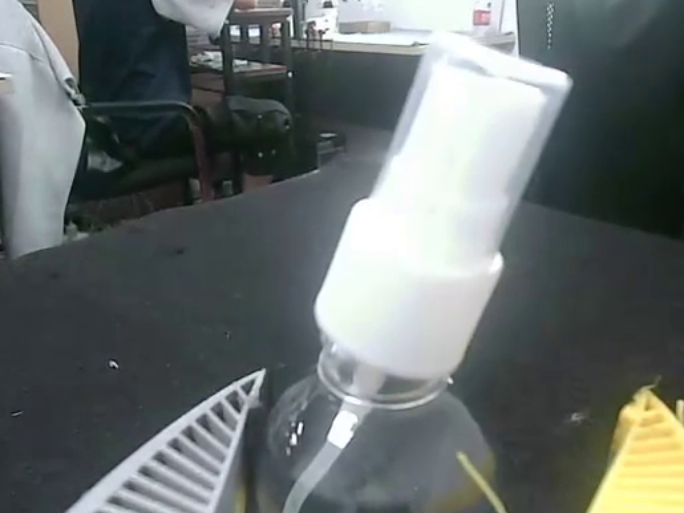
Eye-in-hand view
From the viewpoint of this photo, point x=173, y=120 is 193.8 cm away.
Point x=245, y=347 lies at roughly 30.1 cm from the camera.
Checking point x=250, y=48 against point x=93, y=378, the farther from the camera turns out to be point x=250, y=48.
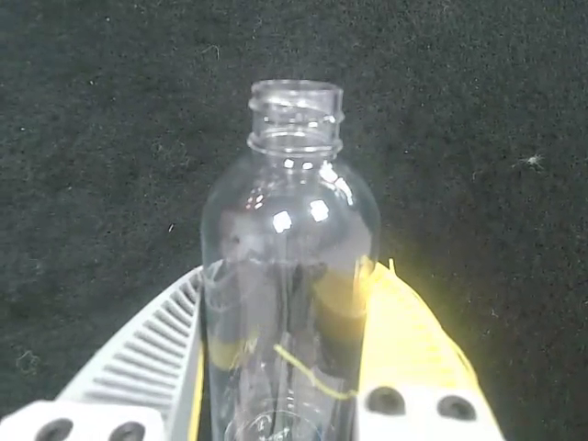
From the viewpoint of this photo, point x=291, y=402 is 10.3 cm away.
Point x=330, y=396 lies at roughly 10.4 cm from the camera.
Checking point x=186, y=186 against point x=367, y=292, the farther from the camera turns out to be point x=186, y=186.
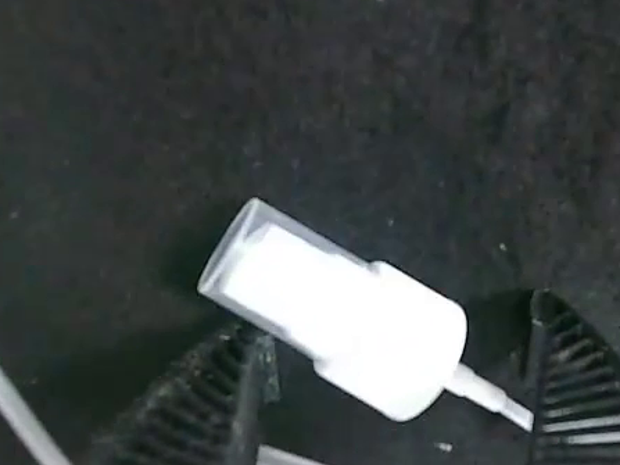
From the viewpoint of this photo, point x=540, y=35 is 10.5 cm away.
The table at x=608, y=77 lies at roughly 10.8 cm from the camera.
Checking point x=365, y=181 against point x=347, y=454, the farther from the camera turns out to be point x=347, y=454.
